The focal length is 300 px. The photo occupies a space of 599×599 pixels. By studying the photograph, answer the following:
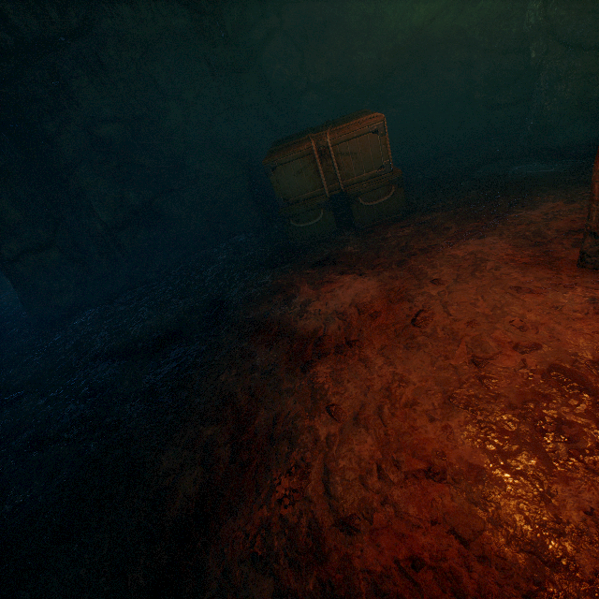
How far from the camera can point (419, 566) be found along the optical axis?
68.3 inches

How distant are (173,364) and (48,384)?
105 inches

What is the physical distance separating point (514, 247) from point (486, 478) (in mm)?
3045

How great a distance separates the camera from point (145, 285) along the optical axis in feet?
23.5

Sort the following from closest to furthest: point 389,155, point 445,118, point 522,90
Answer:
1. point 389,155
2. point 522,90
3. point 445,118

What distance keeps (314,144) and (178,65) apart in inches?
194

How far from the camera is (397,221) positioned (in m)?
5.44

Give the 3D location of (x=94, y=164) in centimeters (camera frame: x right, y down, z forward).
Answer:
(-466, -307, 680)

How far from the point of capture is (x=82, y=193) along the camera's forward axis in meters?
6.79

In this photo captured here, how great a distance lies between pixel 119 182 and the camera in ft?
23.2

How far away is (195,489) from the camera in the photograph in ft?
8.46

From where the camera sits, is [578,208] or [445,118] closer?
[578,208]

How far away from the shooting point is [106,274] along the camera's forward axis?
721 cm

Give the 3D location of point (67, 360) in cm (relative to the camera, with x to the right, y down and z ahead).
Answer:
(-423, 112, 547)

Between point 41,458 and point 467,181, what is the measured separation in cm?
775

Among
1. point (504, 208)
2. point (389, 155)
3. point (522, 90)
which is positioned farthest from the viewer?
point (522, 90)

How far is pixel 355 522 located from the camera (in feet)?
6.36

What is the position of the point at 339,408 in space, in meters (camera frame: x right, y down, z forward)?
(0.36, 0.98, 2.70)

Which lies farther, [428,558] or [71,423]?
[71,423]

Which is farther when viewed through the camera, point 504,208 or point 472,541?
point 504,208

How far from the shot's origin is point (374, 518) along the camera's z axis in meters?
1.95

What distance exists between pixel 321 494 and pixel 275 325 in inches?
91.8

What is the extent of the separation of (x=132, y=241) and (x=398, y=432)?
772cm
